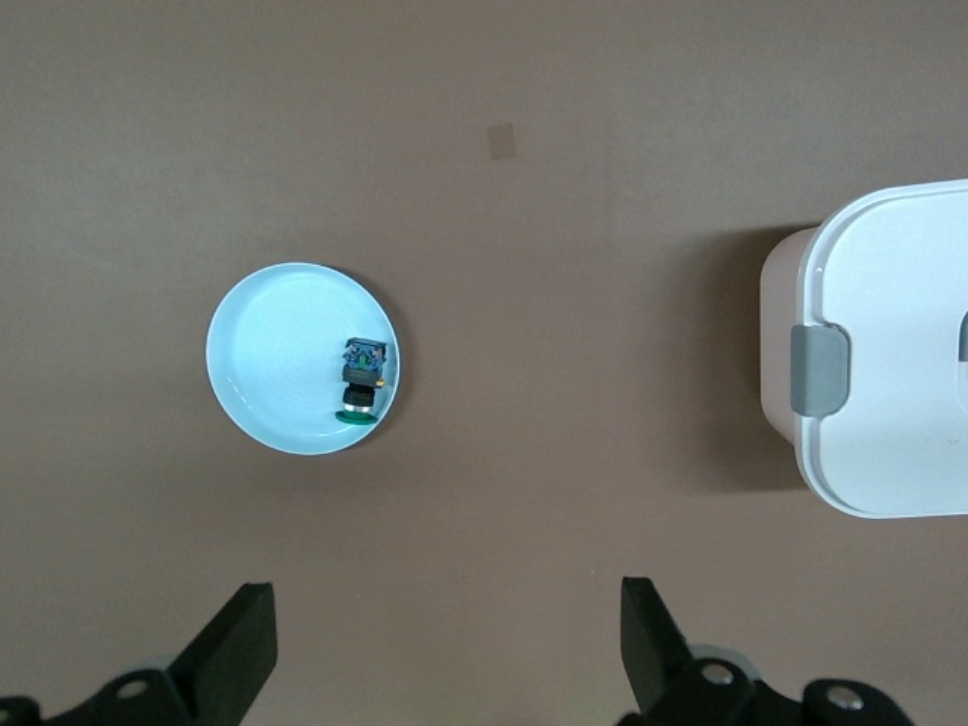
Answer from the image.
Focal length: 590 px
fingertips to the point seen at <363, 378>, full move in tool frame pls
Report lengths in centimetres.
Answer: Left: 10.5 centimetres, up: 2.1 centimetres, forward: 37.6 centimetres.
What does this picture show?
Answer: A round plate with a small dark part on it and a white lidded container sit on a plain brownish surface, with two black gripper arms at the bottom edge.
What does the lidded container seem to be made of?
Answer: Plastic, by the look of it.
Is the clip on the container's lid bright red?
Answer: No, it's grey.
